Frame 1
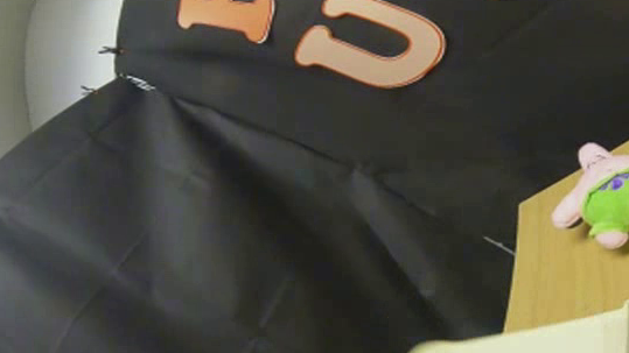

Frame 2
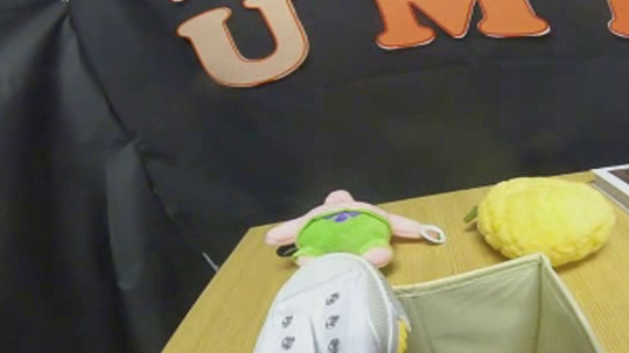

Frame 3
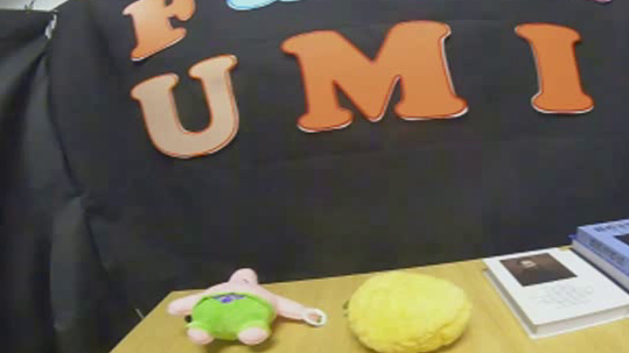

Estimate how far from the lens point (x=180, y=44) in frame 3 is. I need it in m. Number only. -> 0.676
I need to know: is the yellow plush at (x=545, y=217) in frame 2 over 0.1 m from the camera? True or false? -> True
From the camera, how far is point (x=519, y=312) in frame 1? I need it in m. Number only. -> 0.379
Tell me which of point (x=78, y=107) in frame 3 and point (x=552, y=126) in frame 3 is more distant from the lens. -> point (x=78, y=107) in frame 3
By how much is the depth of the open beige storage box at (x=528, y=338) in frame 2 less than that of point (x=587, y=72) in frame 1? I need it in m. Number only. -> 0.233
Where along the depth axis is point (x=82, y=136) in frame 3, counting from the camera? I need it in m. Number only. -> 0.708
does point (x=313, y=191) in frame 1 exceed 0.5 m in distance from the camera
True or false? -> True
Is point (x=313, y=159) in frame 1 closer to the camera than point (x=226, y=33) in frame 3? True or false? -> False
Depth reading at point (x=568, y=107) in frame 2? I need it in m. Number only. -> 0.511
